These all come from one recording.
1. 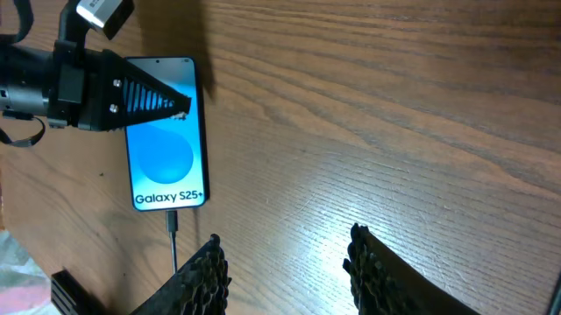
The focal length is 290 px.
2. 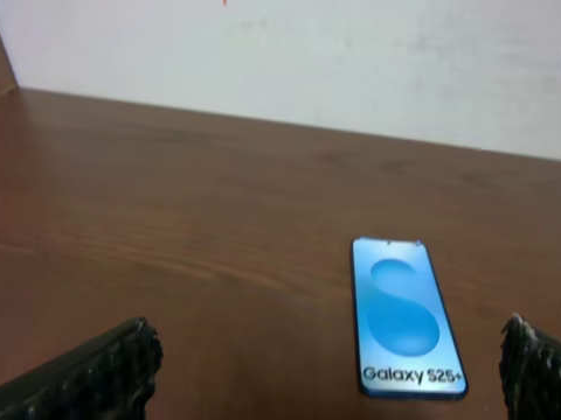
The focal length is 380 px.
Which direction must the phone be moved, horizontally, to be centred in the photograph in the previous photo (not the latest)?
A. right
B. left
A.
